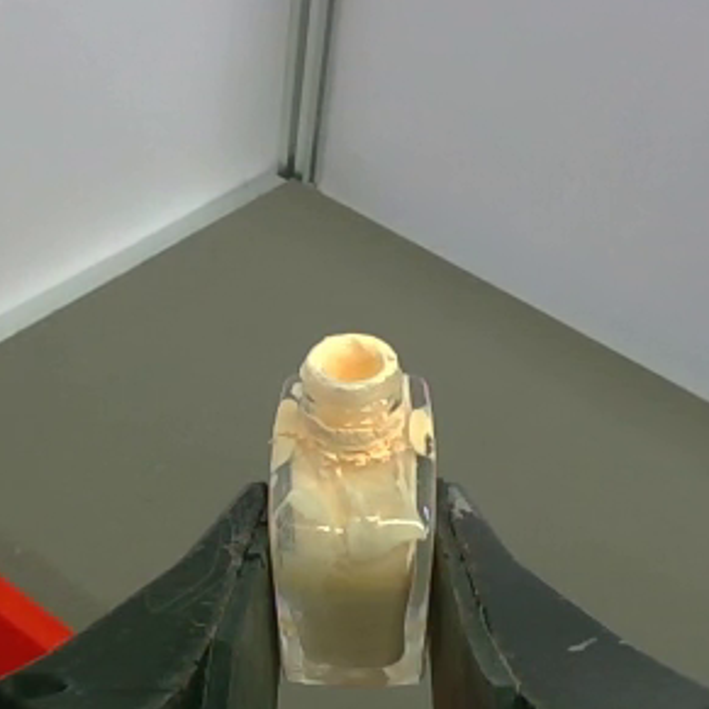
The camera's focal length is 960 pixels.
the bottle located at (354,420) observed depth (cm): 11.4
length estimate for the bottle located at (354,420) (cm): 4.7
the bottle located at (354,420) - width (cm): 1.9
